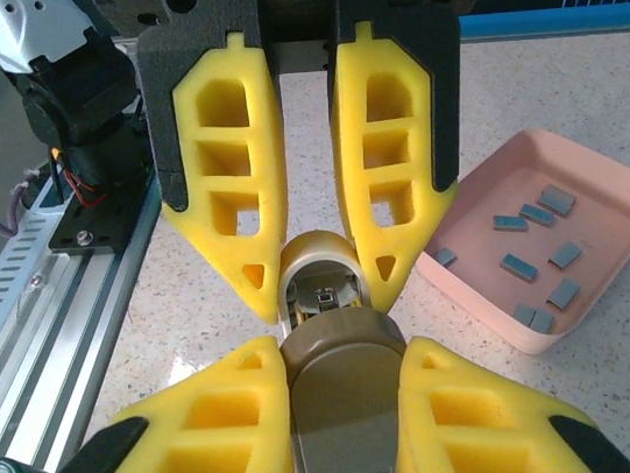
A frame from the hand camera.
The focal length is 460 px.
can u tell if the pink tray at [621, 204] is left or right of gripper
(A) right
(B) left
A

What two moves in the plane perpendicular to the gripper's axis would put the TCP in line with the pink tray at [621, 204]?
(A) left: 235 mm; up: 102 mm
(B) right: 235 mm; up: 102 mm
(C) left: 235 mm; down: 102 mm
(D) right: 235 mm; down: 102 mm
D

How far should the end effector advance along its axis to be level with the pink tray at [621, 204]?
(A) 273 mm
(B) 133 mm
A

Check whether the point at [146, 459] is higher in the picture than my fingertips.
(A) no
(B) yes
A

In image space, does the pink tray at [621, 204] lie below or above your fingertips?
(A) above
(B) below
A

